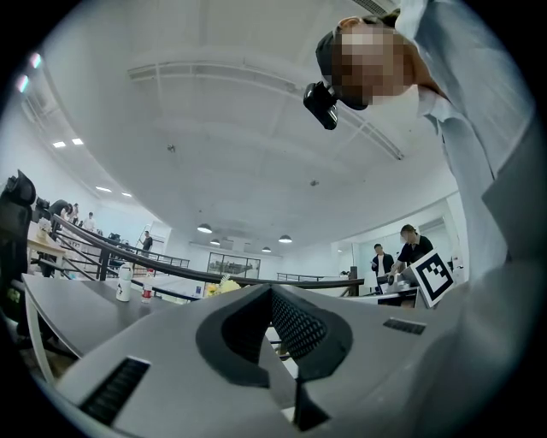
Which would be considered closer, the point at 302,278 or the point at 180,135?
the point at 180,135

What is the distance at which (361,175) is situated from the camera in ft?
10.335

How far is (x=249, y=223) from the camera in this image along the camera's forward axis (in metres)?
6.339

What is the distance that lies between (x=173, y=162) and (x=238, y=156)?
2122 mm

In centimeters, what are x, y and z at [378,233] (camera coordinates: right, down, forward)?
(397.1, 51.8, 416.6)

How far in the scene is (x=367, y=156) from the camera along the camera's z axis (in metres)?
2.534

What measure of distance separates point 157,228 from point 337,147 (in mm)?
7248

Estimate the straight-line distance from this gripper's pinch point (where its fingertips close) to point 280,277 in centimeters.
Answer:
690.1

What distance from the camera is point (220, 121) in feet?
7.081

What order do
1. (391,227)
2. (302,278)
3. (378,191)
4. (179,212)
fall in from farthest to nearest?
1. (302,278)
2. (179,212)
3. (391,227)
4. (378,191)

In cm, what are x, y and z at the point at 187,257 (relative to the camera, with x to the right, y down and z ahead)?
(-455.4, 195.9, 585.2)

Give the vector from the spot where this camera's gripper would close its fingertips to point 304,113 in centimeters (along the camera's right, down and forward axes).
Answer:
(53.8, -200.2, 182.4)

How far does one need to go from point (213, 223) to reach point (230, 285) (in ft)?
23.035

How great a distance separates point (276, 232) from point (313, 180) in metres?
4.524

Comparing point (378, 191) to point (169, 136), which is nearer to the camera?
point (169, 136)

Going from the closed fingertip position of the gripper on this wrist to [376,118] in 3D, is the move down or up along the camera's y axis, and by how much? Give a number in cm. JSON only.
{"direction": "up", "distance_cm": 180.4}

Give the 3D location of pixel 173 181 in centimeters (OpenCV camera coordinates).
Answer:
(-333.6, -125.5, 354.0)

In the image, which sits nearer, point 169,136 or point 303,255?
point 169,136

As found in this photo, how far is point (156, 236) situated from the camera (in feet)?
14.735

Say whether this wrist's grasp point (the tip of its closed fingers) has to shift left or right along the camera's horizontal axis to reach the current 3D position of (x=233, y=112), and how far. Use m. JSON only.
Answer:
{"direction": "left", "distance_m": 0.795}

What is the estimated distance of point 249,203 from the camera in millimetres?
4902

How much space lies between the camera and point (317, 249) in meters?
5.260

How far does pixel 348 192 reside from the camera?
3.770 m

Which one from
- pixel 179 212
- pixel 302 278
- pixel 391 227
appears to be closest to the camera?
pixel 391 227

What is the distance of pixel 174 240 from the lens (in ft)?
16.436

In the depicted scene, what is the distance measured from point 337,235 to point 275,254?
391.4cm

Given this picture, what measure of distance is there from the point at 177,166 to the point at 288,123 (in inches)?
134.44
